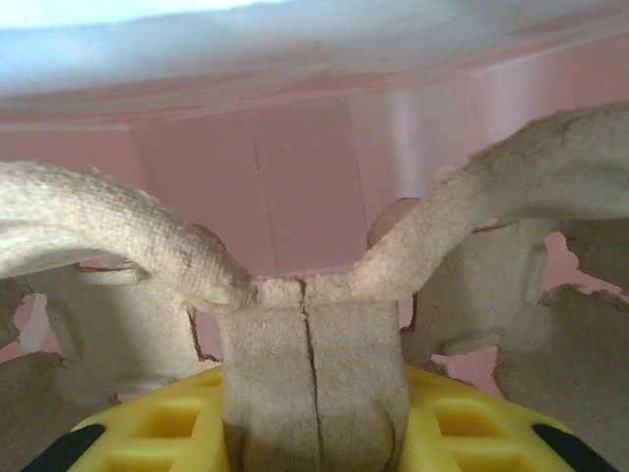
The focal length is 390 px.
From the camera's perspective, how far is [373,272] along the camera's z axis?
6.0 cm

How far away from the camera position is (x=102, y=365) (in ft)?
0.32

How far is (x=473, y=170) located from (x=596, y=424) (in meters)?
0.08

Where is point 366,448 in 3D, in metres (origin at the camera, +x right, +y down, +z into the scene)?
(0.009, 0.035, 0.064)

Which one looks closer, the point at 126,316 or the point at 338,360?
the point at 338,360

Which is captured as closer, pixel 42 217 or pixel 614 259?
pixel 42 217

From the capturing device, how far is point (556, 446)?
56 millimetres

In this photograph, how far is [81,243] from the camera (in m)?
0.06

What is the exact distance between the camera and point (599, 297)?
3.76 inches

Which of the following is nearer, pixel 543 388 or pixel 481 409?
pixel 481 409

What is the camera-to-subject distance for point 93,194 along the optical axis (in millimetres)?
57

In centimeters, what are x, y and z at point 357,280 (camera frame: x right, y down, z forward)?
(0.7, 0.7, 6.0)

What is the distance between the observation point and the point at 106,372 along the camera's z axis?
0.323 feet

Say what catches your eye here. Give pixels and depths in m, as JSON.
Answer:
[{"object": "brown pulp cup carrier", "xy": [314, 365], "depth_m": 0.062}]

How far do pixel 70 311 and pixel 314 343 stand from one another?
6.6cm

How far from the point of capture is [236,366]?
0.06m

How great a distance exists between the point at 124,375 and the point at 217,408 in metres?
0.04

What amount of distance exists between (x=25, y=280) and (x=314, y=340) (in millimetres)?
73
